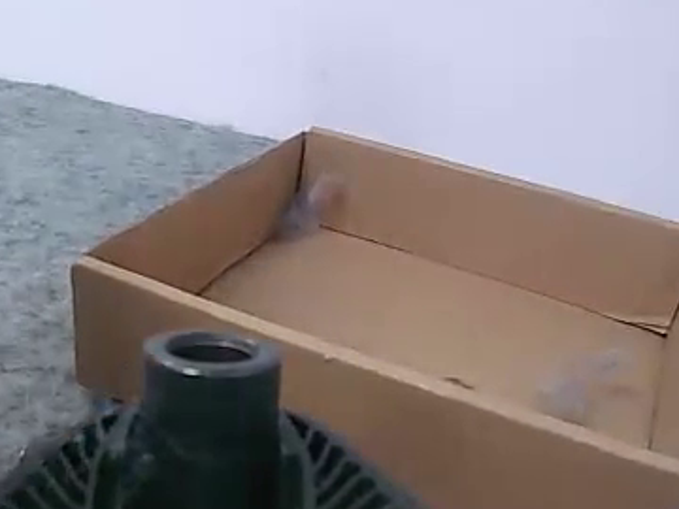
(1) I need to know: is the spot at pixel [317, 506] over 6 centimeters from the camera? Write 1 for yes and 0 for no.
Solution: 1
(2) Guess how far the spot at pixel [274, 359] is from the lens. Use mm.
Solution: 113 millimeters
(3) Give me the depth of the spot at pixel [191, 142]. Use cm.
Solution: 44.7 centimeters
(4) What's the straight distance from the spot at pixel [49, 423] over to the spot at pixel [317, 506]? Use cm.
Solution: 15.3 centimeters
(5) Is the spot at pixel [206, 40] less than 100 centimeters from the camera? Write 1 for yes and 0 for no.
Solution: 1
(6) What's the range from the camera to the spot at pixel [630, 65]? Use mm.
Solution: 411 millimeters
